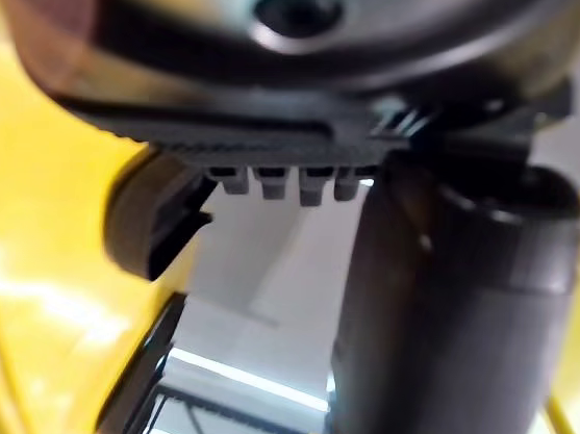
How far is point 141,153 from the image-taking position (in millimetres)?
289

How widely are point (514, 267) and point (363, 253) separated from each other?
0.091 feet

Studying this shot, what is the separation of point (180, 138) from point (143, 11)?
0.075 feet

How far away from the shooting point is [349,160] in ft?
0.232

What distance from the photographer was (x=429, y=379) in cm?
4.6

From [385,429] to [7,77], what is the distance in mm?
199

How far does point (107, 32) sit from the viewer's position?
0.044 meters

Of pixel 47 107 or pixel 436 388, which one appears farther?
pixel 47 107

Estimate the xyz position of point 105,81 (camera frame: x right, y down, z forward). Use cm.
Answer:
(-2.8, -2.0, 4.8)

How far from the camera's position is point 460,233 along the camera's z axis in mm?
41

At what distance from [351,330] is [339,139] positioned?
3.9 cm

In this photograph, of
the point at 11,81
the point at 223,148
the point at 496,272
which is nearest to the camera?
the point at 496,272

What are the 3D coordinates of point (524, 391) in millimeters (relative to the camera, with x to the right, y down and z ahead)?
(33, 25, 42)

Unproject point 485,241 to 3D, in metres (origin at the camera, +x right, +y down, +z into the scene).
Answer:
(0.025, 0.003, 0.039)

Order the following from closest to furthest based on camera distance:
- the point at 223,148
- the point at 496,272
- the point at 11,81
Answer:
the point at 496,272 < the point at 223,148 < the point at 11,81

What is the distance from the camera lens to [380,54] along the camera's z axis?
44 mm

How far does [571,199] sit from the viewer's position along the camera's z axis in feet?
0.137

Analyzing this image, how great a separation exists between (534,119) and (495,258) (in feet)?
0.088

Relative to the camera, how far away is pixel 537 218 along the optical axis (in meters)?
0.038

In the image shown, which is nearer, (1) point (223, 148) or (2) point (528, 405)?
(2) point (528, 405)

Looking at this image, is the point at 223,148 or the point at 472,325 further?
the point at 223,148

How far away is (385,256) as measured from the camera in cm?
5.4

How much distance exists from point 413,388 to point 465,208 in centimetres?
2.9
